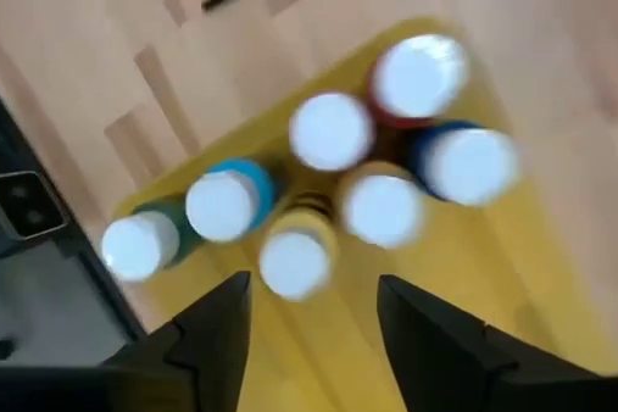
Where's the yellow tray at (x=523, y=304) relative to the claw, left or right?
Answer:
Should be right.
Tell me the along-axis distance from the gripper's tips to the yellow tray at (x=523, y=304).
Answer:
4.5 in ahead.
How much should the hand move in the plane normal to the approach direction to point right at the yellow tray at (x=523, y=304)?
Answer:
Move the gripper 5.6 in to the right and 3.1 in down.
